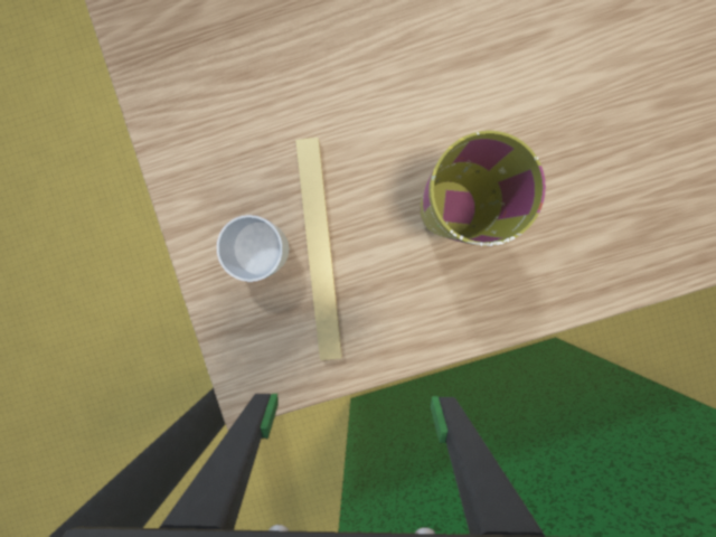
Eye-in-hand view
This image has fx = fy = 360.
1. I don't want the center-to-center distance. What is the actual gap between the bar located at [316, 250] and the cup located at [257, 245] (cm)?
2 centimetres
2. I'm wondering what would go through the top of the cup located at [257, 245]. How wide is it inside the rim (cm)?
6 centimetres
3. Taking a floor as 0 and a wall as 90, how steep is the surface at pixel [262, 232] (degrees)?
0 deg
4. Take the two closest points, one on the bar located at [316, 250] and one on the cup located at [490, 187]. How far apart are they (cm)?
9 centimetres
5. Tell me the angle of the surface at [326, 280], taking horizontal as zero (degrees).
1 deg
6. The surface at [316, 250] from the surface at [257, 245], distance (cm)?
6 centimetres
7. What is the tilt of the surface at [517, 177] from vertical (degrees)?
4 deg
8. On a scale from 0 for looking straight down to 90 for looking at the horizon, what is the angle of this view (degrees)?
3 deg
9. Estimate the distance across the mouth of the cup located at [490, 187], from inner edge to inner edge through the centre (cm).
7 centimetres
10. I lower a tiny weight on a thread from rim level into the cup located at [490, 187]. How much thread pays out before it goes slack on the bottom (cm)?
12 centimetres
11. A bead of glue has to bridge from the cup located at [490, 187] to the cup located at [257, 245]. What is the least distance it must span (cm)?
13 centimetres
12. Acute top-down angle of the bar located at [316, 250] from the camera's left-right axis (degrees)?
84 deg
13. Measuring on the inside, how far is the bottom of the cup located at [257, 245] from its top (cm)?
4 centimetres
